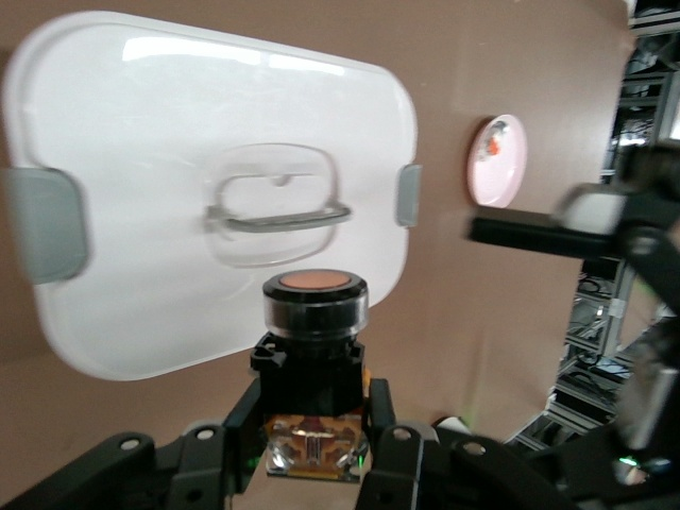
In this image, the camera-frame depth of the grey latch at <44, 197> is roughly 22.3cm.
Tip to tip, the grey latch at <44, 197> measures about 6.3cm.
